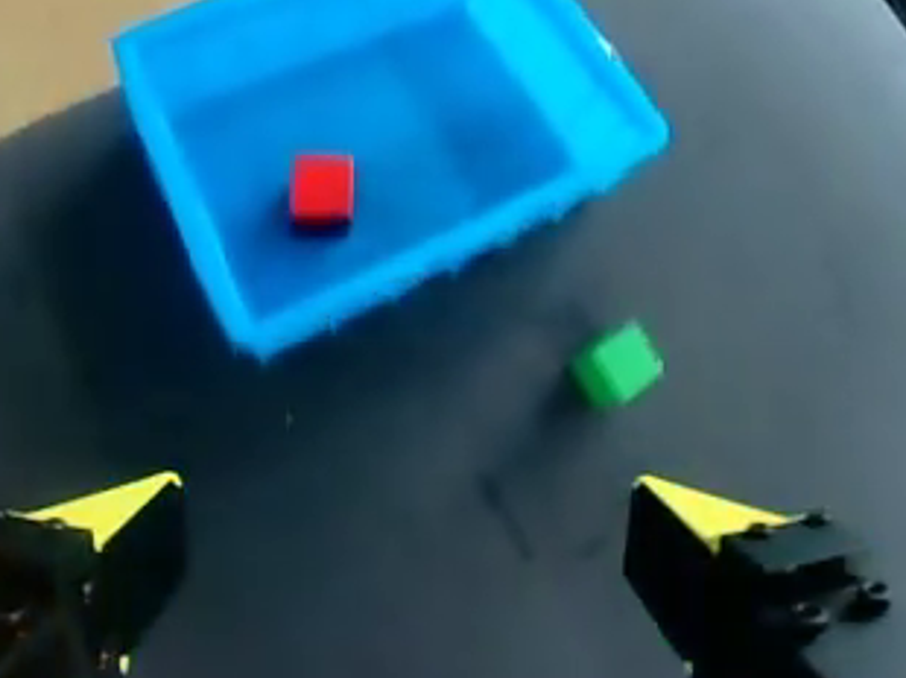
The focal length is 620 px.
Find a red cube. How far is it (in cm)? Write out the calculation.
Position in the image: (322, 194)
Edge pixels: (322, 156), (322, 232)
Size in pixels = 232 - 156 = 76 px
True size: about 3.6 cm
Distance from the camera = focal length * true size / size in pixels = 620 * 3.6 / 76 = 29.4 cm
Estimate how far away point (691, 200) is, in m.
0.355
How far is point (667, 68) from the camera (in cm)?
39.1
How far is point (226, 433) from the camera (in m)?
0.275
